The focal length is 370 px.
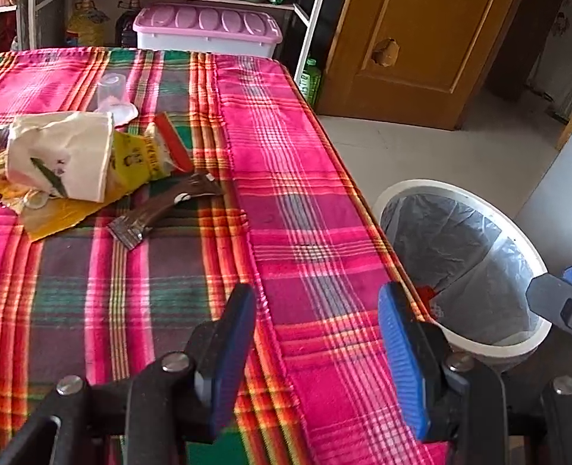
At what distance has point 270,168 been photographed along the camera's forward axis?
31.5 centimetres

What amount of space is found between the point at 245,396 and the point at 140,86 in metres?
0.342

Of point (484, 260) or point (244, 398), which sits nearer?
point (244, 398)

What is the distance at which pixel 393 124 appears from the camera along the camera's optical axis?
62.26 inches

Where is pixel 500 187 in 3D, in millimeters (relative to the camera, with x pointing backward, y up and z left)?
(-1444, 190, -968)

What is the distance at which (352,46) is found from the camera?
49.48 inches

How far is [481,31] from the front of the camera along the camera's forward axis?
4.171ft

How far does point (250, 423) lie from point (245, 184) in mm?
184

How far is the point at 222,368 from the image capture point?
3.20 inches

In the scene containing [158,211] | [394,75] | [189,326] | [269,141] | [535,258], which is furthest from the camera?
[394,75]

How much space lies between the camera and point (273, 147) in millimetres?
336

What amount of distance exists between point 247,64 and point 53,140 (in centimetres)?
31.8

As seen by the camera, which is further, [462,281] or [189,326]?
[462,281]

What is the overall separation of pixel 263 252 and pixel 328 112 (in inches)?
52.60

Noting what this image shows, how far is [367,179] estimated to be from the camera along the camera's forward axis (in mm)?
1240

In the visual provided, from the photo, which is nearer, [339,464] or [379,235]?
[339,464]

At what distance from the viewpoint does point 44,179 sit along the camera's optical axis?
8.42 inches

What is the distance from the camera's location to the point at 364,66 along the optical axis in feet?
4.368

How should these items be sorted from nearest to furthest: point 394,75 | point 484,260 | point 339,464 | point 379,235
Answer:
point 339,464
point 379,235
point 484,260
point 394,75

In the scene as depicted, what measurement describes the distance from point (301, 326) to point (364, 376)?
4.8 centimetres

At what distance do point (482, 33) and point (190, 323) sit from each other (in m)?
1.693

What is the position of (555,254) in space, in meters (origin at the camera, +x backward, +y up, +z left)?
(-0.632, -0.063, -0.574)

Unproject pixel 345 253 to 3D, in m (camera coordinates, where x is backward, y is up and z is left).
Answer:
(-0.268, -0.015, -0.043)
